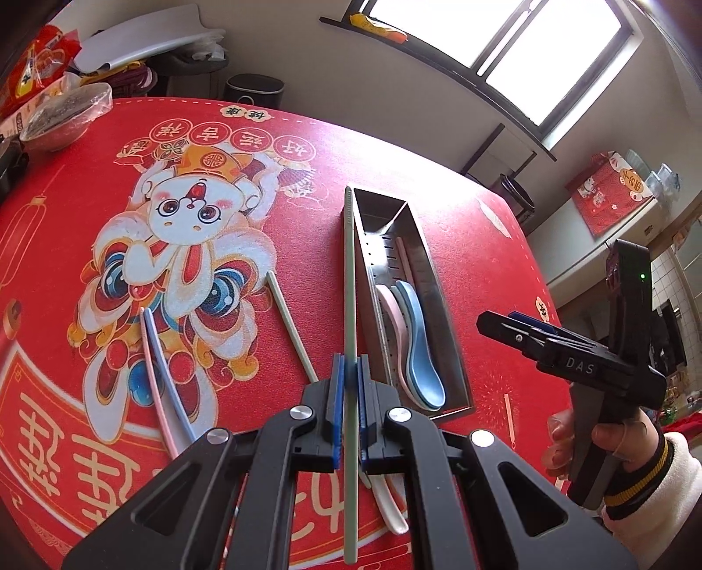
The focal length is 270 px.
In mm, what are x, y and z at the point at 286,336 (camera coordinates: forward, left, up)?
(240, 56, -41)

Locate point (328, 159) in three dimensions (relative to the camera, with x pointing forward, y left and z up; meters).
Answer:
(0.406, 0.033, 0.217)

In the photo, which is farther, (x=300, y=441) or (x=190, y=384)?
(x=190, y=384)

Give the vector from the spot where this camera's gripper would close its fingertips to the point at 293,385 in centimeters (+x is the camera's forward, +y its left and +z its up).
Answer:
(9.0, 4.7, -4.6)

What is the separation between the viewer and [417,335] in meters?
0.263

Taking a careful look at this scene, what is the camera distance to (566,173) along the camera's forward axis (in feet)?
4.224

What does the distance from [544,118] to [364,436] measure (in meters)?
2.002

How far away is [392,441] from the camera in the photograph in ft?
0.235

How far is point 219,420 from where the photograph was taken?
0.593 ft

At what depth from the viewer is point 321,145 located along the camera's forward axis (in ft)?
1.385

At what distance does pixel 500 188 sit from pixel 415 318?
1255 millimetres

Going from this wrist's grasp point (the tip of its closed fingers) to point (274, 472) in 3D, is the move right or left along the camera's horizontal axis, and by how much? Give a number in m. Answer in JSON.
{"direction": "left", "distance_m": 0.018}

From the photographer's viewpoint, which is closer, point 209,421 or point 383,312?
point 209,421

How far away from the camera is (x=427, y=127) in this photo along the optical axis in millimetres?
1139

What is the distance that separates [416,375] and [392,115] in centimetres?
125.5

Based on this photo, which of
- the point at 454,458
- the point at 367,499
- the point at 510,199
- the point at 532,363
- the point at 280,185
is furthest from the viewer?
the point at 510,199

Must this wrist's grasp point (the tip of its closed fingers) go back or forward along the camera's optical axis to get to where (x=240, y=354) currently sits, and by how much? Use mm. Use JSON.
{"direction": "forward", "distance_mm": 85}

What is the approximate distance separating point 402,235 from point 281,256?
17.0 centimetres

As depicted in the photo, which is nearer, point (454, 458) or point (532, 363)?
point (454, 458)

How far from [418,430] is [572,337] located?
199 mm

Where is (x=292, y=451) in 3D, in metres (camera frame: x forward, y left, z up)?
(0.066, 0.016, -0.045)

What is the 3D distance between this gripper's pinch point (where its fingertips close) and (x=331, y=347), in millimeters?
125

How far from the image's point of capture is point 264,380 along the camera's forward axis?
213 millimetres

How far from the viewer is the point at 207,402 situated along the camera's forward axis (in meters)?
0.184

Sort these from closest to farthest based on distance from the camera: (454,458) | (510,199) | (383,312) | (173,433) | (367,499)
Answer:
1. (454,458)
2. (173,433)
3. (367,499)
4. (383,312)
5. (510,199)

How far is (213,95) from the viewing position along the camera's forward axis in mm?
809

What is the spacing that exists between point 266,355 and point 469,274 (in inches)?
13.00
